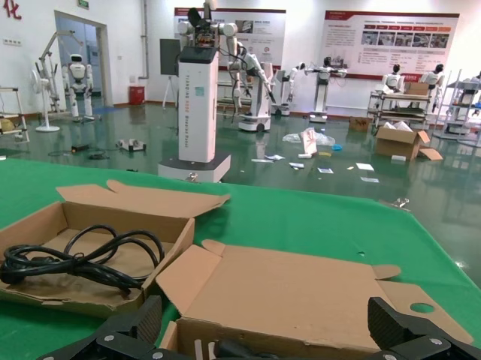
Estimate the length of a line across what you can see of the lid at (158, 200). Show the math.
Real size ≈ 31.0 cm
Endpoints: (57, 187), (214, 208)
Size in pixels = √((214 - 57)² + (208 - 187)²) = 158 px
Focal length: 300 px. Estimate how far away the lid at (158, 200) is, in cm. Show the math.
Distance = focal length · real size / size in pixels = 300 · 31.0 / 158 = 58.9 cm
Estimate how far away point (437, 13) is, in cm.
557.9
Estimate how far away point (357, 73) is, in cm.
611.9
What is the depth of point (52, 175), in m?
0.79
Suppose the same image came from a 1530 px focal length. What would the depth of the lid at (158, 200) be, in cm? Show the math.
Distance = focal length · real size / size in pixels = 1530 · 31.0 / 158 = 300.2 cm
